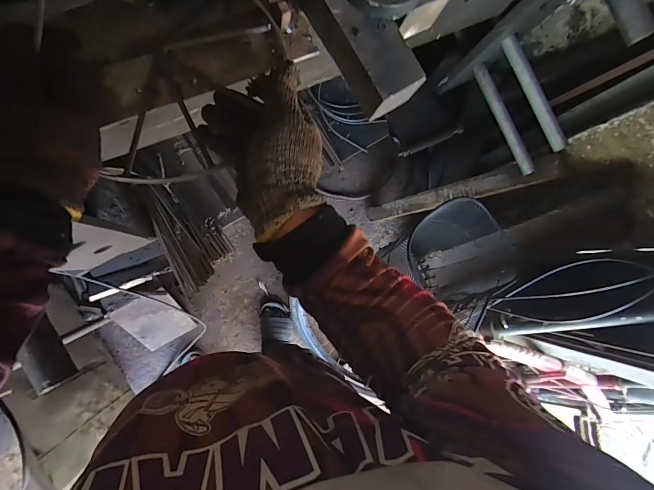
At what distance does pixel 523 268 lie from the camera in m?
0.958

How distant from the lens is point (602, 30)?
806mm

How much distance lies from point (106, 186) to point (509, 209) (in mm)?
1037

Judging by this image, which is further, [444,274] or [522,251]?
[444,274]

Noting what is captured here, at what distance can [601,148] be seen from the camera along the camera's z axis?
2.581 feet

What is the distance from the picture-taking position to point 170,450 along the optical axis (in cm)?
25.5

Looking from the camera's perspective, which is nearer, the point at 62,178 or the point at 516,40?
the point at 62,178

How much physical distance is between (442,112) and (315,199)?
2.947ft

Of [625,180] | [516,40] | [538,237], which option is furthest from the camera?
[538,237]

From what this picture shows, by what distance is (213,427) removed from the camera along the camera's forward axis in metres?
0.279

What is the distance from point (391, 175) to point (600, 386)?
2.972 ft

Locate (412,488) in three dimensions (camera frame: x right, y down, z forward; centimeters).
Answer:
(3.1, 8.8, 13.2)

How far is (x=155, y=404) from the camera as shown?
30.1cm

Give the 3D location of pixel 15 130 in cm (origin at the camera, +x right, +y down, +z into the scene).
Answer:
(-22.7, -8.3, 26.5)

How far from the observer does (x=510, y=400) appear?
242 millimetres

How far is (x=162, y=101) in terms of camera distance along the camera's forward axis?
32.7 cm

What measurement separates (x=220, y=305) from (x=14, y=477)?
34.07 inches

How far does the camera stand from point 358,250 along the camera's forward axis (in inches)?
12.32

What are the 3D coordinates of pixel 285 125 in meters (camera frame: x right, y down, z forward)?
(-0.033, -0.096, 0.294)

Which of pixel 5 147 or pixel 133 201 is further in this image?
pixel 133 201

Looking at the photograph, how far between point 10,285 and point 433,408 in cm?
30.7

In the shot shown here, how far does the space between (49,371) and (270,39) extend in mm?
371

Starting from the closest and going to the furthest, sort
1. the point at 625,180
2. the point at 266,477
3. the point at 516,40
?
1. the point at 266,477
2. the point at 516,40
3. the point at 625,180
